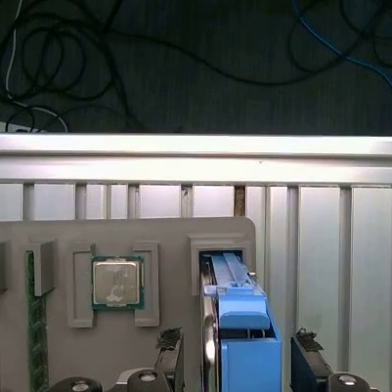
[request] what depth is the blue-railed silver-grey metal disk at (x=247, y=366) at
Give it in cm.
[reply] 13.0 centimeters
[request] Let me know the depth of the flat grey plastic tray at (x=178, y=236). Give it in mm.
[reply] 282 millimeters
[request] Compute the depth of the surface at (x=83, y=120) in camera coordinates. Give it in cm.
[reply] 112.3 centimeters
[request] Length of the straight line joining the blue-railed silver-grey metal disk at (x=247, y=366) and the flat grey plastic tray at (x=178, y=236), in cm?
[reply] 15.7 centimeters
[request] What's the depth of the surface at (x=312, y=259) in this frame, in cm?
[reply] 28.9 centimeters
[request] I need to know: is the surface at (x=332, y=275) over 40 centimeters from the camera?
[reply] no
